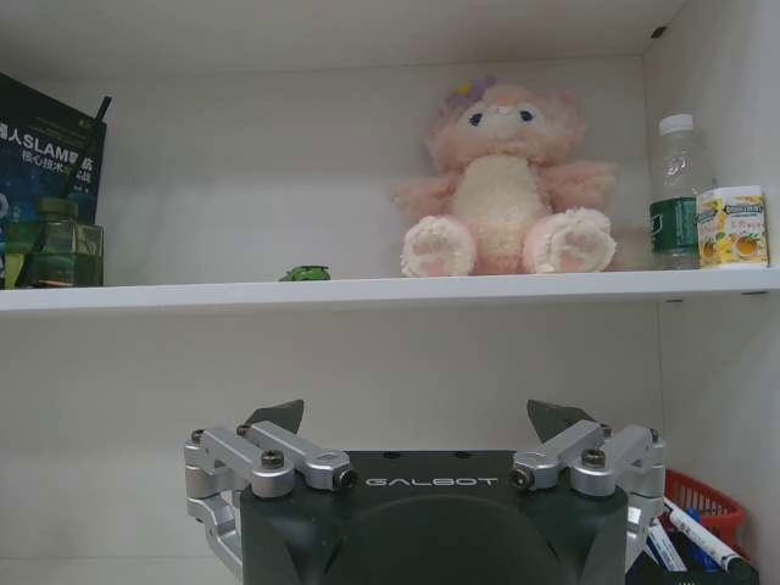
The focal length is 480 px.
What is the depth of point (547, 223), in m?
0.440
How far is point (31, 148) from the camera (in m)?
0.580
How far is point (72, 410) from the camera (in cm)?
66.6
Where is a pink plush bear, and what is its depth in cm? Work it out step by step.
Location: (507, 210)
Edge pixels: (414, 180), (615, 174)
Apparent span = √((615 − 414)² + (180 − 174)²) = 201 px
Physical span ≈ 22.0 cm
Distance from the camera = focal length × physical span ÷ apparent span = 480 × 22.0 ÷ 201 = 52.5 cm
